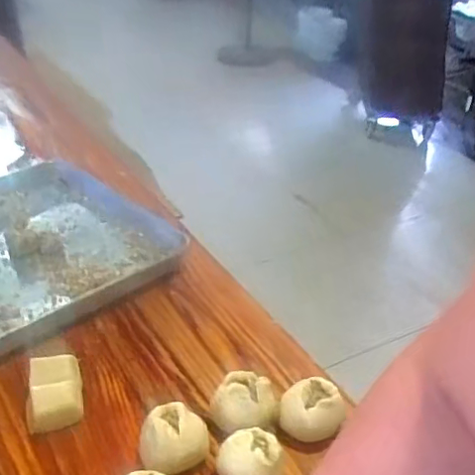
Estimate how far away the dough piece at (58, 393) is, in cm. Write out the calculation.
Opposite edges: (55, 355), (54, 431)
Real size ≈ 9.0 cm
Size in the image = √((55 - 54)² + (431 - 355)²) = 76 px
Focal length ≈ 570 px
Depth = focal length × real size / size in the image = 570 × 9.0 / 76 = 67.5 cm
